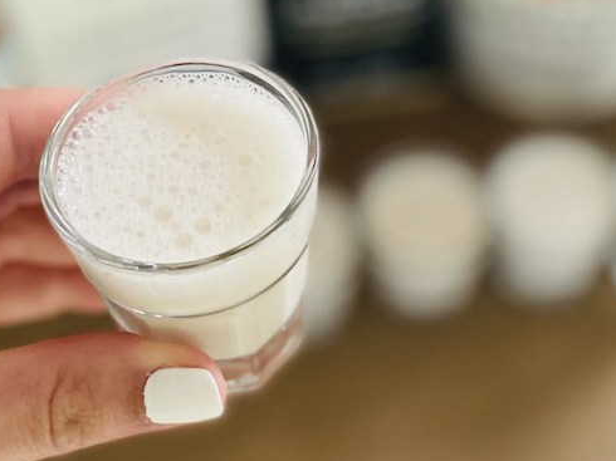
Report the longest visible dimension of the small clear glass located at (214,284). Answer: 0.058 m
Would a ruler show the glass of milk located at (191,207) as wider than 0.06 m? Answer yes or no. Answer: no
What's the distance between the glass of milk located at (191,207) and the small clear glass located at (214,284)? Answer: 0.015 m
